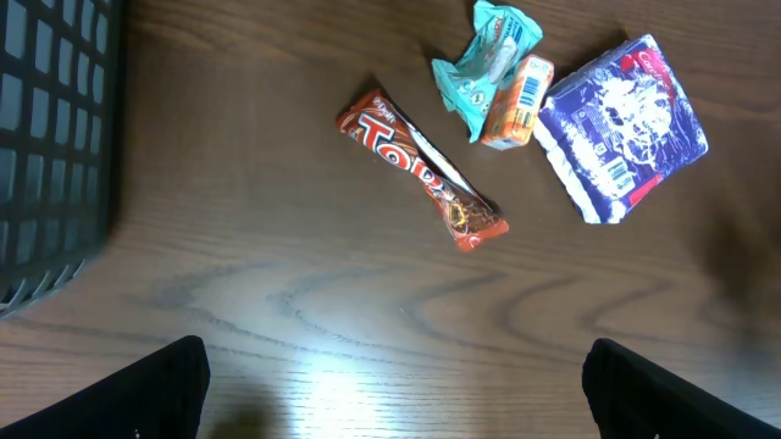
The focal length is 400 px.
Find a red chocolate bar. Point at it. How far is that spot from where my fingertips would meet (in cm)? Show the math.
Where the fingertips would meet: pixel (389, 360), depth ≈ 9.5 cm
Red chocolate bar: pixel (372, 122), depth ≈ 34.4 cm
Forward = object depth - fingertip depth = 34.4 - 9.5 = 24.9 cm
Right of the fingertips ≈ -1.7 cm
Down from the fingertips ≈ -11.8 cm
Straight-line distance = √(forward² + right² + down²) = √(24.9² + (-1.7)² + (-11.8)²) = 27.6 cm
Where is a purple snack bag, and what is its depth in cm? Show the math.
Position in the image: (619, 134)
Opposite edges: (582, 68), (654, 187)
Size in the image = √((654 - 582)² + (187 - 68)²) = 139 px
Physical size ≈ 12.2 cm
Depth = focal length · physical size / size in the image = 400 · 12.2 / 139 = 35.1 cm
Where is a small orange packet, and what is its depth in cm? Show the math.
Position in the image: (516, 104)
Opposite edges: (496, 95), (539, 110)
Size in the image = √((539 - 496)² + (110 - 95)²) = 46 px
Physical size ≈ 3.8 cm
Depth = focal length · physical size / size in the image = 400 · 3.8 / 46 = 33.0 cm
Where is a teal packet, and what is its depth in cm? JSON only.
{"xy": [470, 79], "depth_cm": 33.0}
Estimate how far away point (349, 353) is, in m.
0.37
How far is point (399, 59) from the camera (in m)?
0.37
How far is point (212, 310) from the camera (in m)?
0.35
